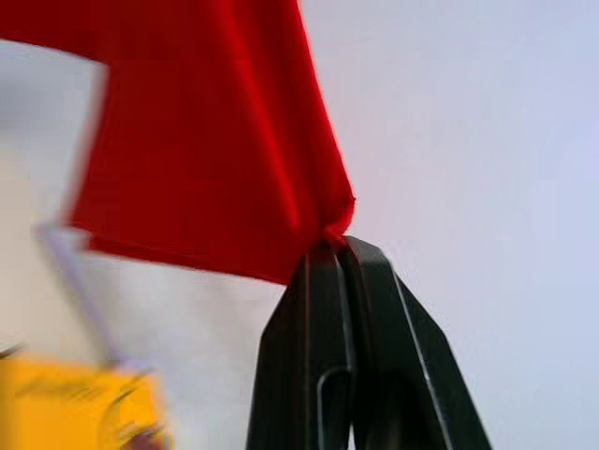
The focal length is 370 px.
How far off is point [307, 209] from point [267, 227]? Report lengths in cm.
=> Somewhere around 1.3 cm.
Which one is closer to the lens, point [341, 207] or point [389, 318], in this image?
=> Point [389, 318] is nearer.
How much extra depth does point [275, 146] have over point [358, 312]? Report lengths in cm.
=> Approximately 3.3 cm.
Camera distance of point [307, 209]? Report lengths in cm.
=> Its depth is about 9.7 cm.
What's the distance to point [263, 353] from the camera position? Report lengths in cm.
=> Its depth is about 6.7 cm.
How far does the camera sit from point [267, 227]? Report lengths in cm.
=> Close to 10.3 cm.
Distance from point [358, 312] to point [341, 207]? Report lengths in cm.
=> Around 3.6 cm, point to point.
